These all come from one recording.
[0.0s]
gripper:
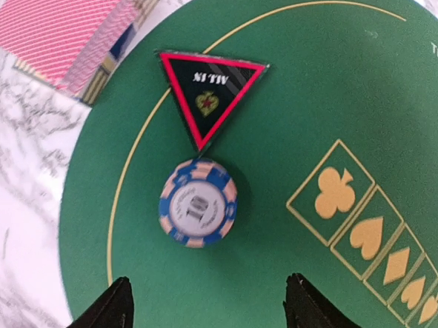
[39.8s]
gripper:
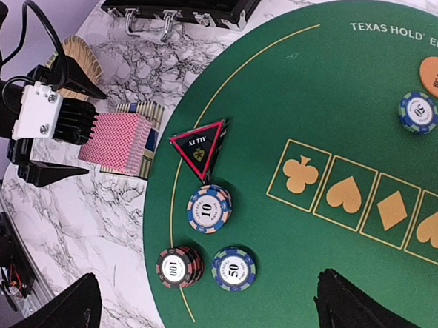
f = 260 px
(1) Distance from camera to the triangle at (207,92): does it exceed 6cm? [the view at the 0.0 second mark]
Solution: yep
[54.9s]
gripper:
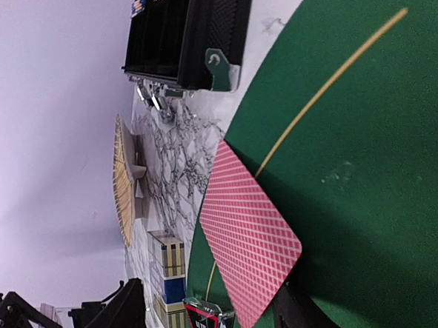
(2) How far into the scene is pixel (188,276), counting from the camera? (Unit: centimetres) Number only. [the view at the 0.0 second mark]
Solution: 14.5
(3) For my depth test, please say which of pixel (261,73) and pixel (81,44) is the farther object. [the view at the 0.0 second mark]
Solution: pixel (261,73)
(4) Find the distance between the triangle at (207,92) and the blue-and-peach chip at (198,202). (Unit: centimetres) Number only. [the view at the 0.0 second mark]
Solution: 5.9
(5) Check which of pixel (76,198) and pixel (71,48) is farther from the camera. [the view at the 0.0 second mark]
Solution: pixel (76,198)
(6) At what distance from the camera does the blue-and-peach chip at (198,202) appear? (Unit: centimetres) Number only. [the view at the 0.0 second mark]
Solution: 12.9
